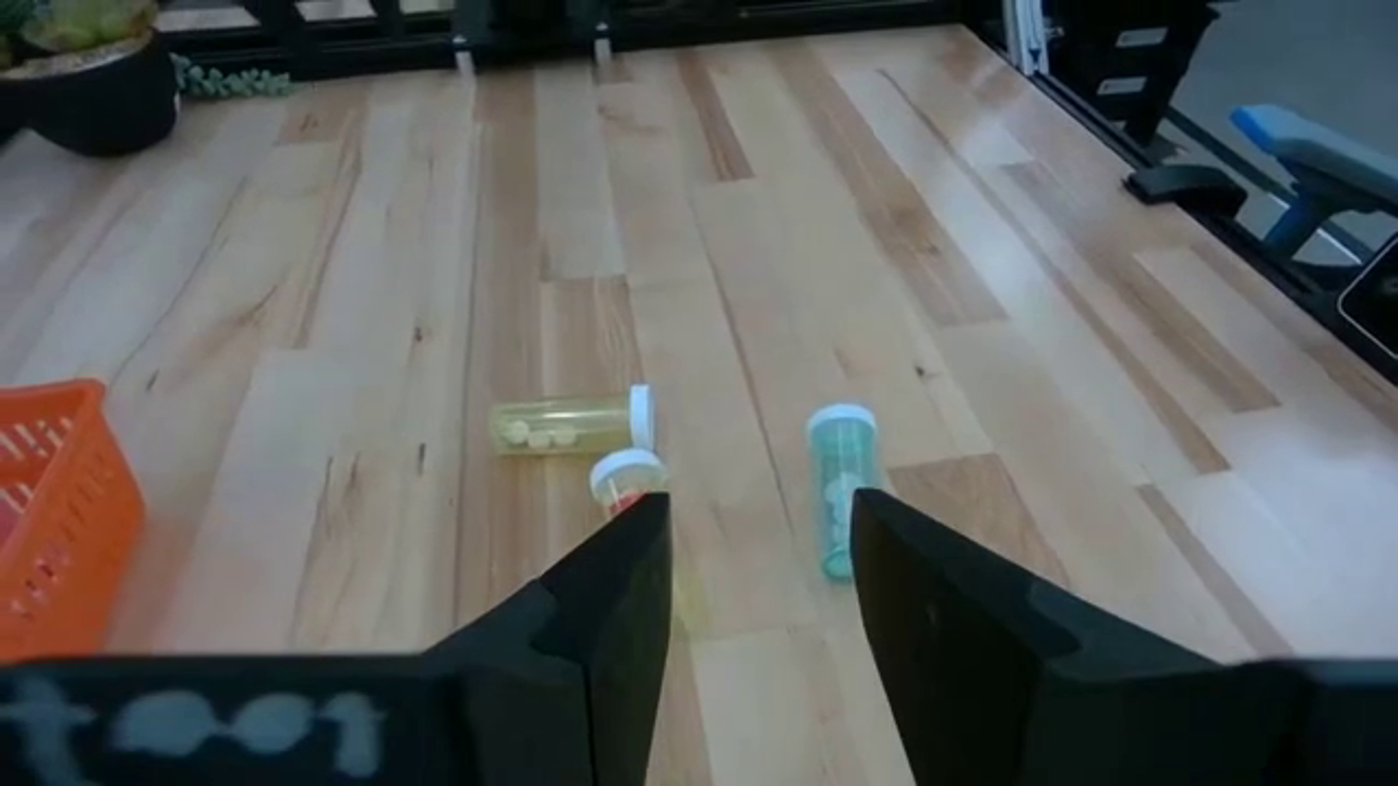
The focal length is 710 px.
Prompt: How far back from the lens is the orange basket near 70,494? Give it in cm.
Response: It's roughly 21.7 centimeters from the lens.

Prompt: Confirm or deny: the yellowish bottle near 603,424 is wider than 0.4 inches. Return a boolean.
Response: true

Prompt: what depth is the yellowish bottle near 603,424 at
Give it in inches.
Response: The yellowish bottle near 603,424 sits about 10.9 inches away.

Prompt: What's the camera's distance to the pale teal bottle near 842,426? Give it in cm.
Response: Depth: 26.2 centimeters.

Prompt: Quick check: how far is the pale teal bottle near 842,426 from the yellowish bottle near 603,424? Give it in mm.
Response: Roughly 92 millimeters in a straight line.

